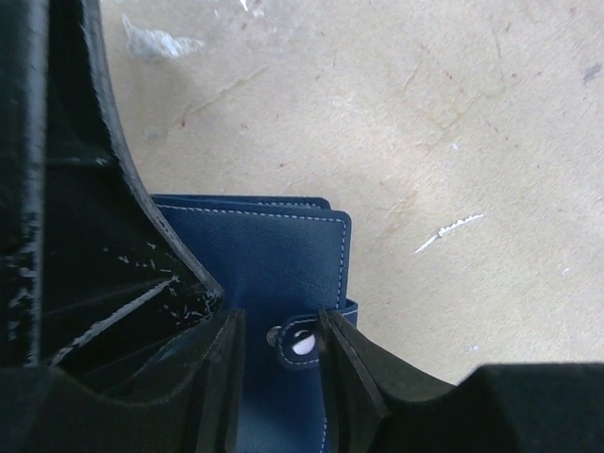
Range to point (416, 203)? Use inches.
The range from the camera to point (416, 203) is 7.2 in.
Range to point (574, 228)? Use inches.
The range from the camera to point (574, 228) is 7.8 in.
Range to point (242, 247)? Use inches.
The range from the camera to point (242, 247) is 6.1 in.
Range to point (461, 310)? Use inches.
The range from the camera to point (461, 310) is 7.6 in.
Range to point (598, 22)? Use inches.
The range from the camera to point (598, 22) is 7.5 in.
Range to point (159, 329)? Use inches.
The range from the camera to point (159, 329) is 4.8 in.
